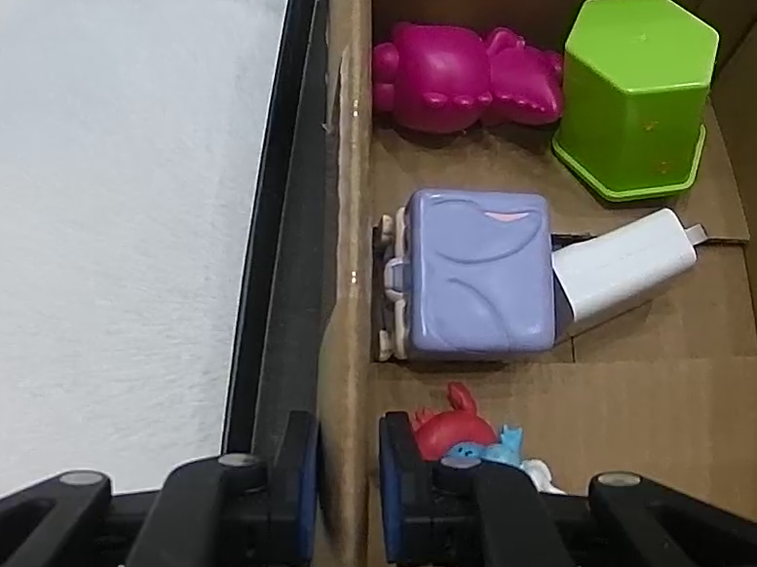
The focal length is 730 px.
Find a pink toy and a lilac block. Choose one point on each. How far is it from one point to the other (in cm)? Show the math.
Pink toy: pixel (442, 78), depth ≈ 22.0 cm
Lilac block: pixel (480, 249), depth ≈ 18.7 cm
Offset in the image plane ≈ 5.4 cm
Depth offset = 22.0 - 18.7 = 3.3 cm
Straight-line distance = √(offset in the image plane² + depth offset²) = √(5.4² + 3.3²) = 6.3 cm
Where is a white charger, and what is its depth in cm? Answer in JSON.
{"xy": [610, 276], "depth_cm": 19.8}
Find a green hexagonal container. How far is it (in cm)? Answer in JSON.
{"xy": [637, 56], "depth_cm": 20.2}
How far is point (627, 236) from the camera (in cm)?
20.1
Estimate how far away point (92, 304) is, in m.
0.23
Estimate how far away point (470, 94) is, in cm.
22.1
